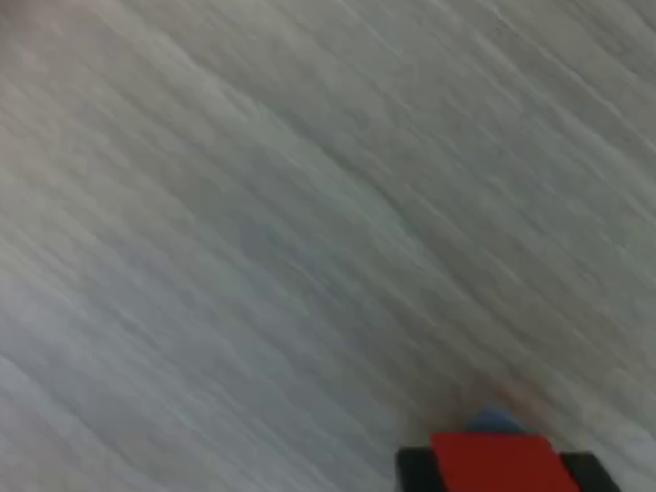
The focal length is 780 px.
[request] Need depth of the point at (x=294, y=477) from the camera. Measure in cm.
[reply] Roughly 17.9 cm
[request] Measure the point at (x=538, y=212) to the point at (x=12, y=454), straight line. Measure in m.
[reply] Roughly 0.132 m
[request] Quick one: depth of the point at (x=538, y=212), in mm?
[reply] Roughly 160 mm
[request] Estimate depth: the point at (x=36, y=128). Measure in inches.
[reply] Roughly 6.7 in
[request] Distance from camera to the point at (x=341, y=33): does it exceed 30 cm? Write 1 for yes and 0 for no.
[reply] 0
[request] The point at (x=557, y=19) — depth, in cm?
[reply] Roughly 15.2 cm
